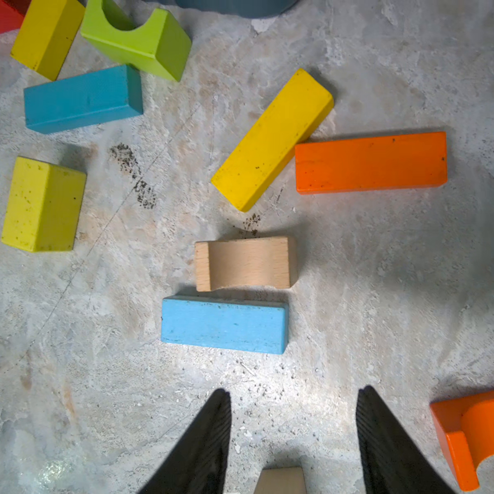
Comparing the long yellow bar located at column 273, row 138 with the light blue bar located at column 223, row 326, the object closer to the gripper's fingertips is the light blue bar.
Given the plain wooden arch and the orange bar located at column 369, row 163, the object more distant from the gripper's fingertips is the orange bar.
